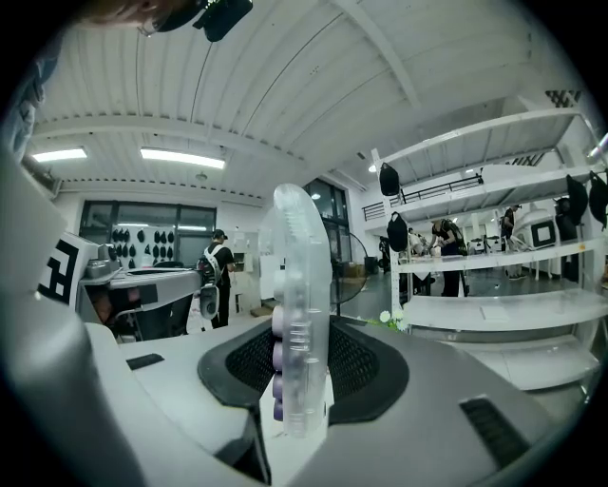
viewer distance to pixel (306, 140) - 74.6 inches
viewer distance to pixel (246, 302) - 113.4 inches
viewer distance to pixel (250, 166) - 94.3 inches
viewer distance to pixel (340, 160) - 79.2 inches
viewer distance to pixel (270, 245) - 139.8 inches
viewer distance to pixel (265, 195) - 141.9 inches
